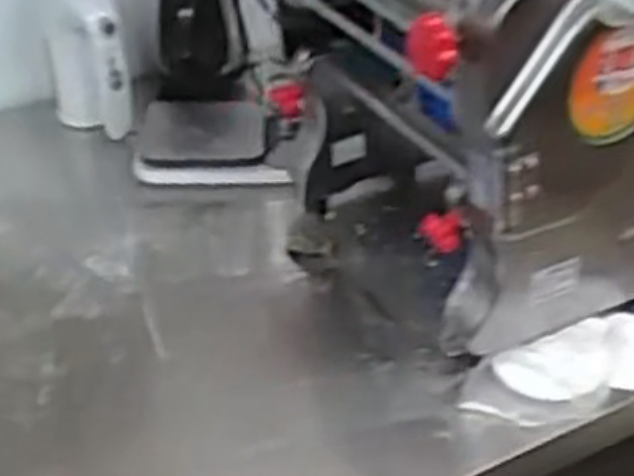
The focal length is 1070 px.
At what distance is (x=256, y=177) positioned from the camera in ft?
3.930

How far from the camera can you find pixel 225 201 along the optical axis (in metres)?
1.202

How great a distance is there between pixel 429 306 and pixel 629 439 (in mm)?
221

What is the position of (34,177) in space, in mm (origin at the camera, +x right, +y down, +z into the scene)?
(-336, -72, 1291)

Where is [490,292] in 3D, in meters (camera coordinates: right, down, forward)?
(0.145, 0.045, 0.889)

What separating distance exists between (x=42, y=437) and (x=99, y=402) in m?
0.061

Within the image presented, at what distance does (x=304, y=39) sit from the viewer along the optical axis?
109.2cm

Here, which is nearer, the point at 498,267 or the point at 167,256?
the point at 498,267

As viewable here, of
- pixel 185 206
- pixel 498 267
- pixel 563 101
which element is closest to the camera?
pixel 563 101

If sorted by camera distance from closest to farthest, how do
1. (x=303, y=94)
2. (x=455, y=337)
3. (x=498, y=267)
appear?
(x=498, y=267)
(x=455, y=337)
(x=303, y=94)

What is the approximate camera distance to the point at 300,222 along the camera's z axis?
117.1 cm

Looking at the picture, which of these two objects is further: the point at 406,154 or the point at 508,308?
the point at 406,154

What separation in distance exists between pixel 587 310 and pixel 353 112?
31.5cm

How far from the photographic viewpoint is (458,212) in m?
0.845

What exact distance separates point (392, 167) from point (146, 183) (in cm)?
27.6

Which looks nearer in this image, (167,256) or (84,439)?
(84,439)

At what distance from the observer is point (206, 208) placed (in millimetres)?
1192

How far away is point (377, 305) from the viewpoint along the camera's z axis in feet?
3.339

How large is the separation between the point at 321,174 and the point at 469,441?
0.364m

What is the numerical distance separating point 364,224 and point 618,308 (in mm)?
272

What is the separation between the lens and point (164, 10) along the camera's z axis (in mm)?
1370

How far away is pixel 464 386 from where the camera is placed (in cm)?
92.3

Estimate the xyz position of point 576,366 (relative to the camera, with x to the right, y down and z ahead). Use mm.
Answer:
(227, 112, 927)
